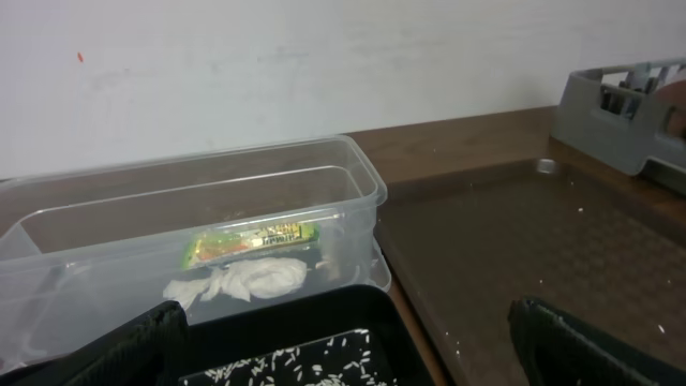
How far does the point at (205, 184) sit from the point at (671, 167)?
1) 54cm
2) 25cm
1
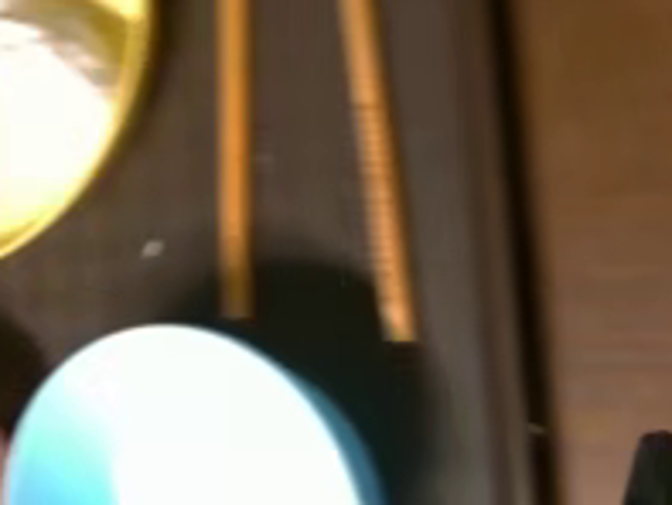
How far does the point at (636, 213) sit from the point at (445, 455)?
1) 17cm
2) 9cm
2
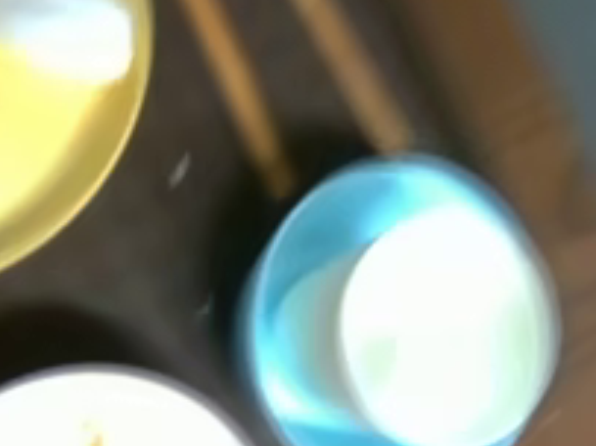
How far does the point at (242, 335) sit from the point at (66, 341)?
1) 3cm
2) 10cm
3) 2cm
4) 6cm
4
